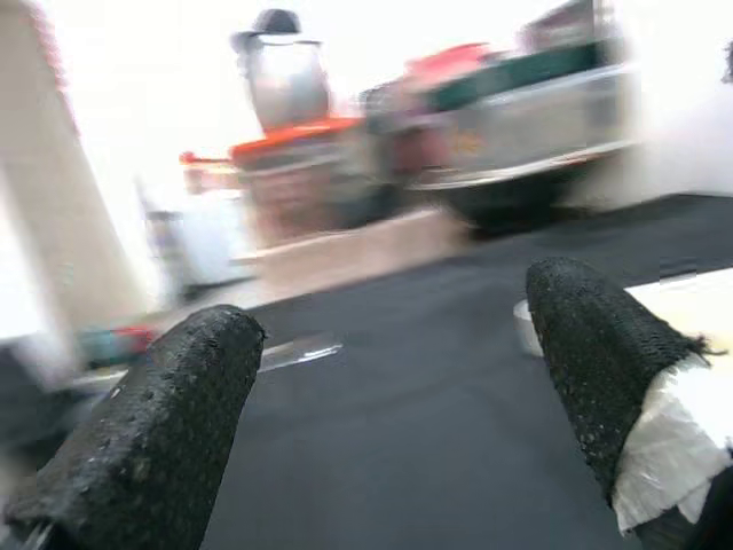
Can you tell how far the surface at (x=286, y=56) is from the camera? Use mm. approximately 1122 millimetres
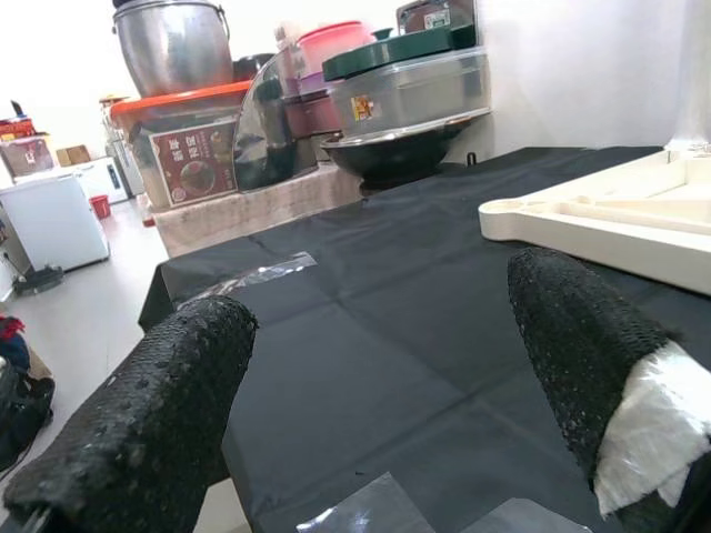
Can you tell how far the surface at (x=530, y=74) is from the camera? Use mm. approximately 950 millimetres
